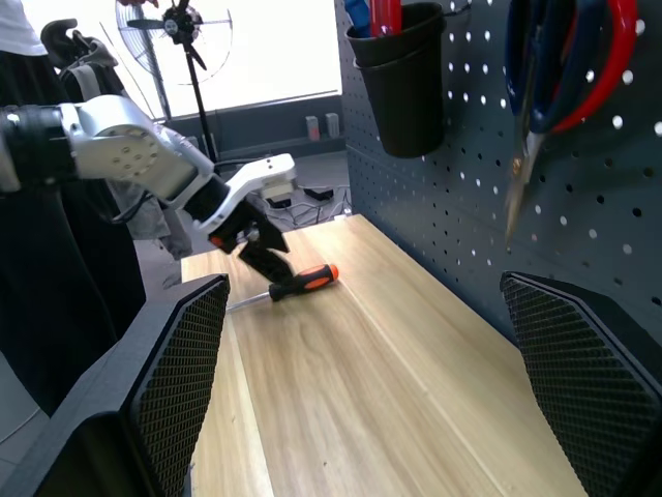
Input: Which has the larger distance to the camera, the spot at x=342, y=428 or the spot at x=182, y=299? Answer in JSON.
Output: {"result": "spot at x=342, y=428"}
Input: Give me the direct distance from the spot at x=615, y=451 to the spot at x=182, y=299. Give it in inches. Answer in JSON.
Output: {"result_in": 3.2}
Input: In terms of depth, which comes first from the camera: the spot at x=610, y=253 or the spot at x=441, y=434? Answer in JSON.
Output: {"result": "spot at x=610, y=253"}
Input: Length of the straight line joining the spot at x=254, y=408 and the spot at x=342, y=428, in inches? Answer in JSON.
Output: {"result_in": 3.1}
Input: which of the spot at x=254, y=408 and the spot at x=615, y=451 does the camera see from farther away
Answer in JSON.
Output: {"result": "spot at x=254, y=408"}
